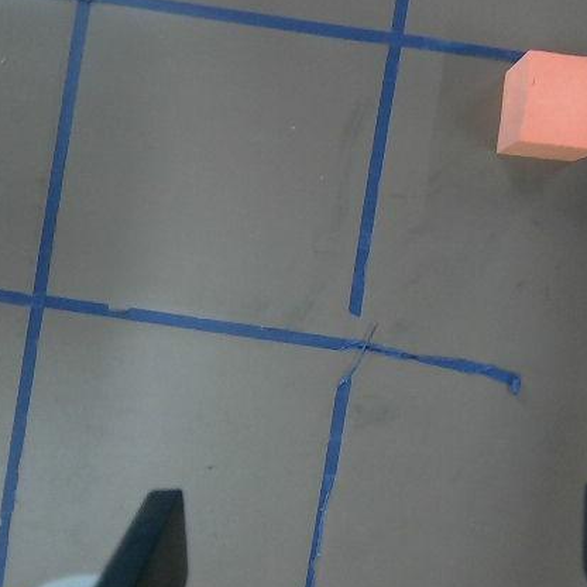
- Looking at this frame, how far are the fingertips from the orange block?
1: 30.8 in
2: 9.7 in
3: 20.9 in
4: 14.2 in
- 4
